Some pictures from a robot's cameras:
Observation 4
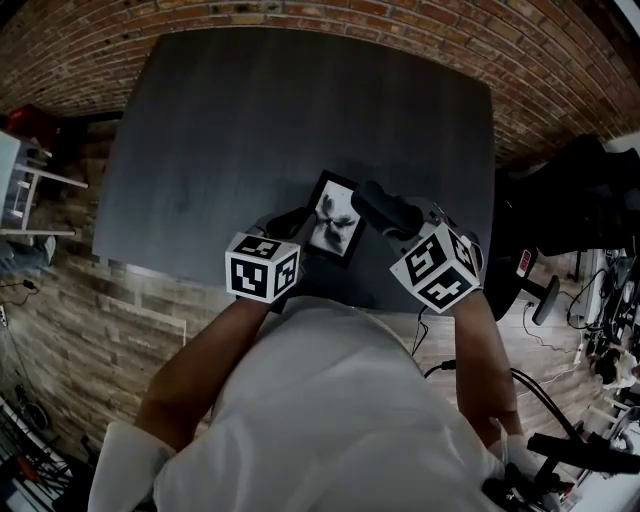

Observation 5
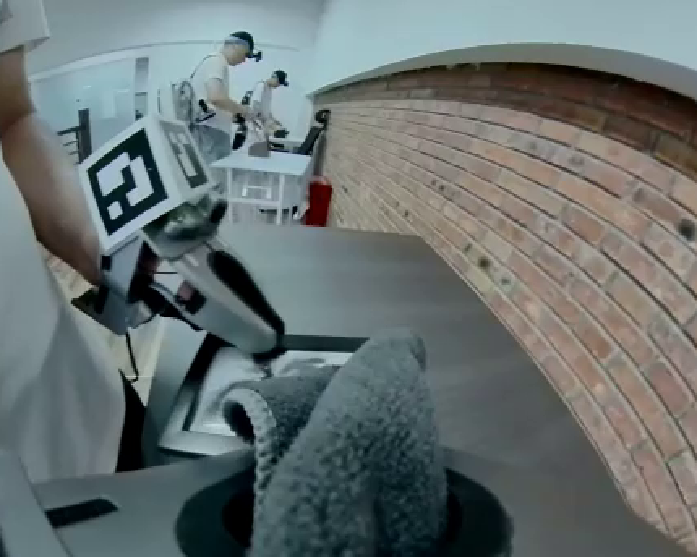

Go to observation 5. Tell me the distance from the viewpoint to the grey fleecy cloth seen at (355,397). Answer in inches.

The distance from the camera to the grey fleecy cloth seen at (355,397) is 2.9 inches.

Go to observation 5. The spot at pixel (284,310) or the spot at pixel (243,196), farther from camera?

Of the pair the spot at pixel (284,310) and the spot at pixel (243,196), the one farther out is the spot at pixel (243,196).

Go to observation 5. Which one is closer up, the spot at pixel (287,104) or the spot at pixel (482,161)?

Of the spot at pixel (287,104) and the spot at pixel (482,161), the shallower in depth is the spot at pixel (482,161).

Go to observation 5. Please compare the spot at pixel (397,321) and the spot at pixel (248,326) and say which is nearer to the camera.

The nearer to the camera, of the spot at pixel (397,321) and the spot at pixel (248,326), is the spot at pixel (248,326).

